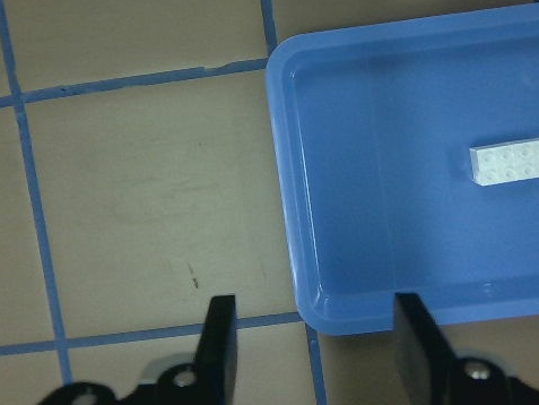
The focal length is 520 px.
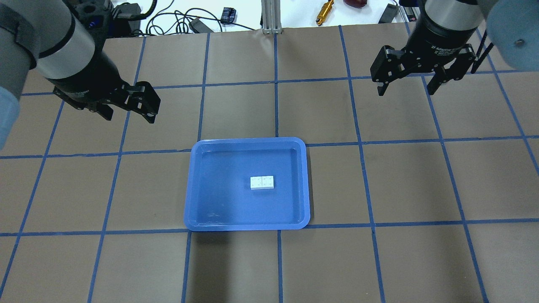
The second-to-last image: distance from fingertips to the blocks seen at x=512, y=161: 35 centimeters
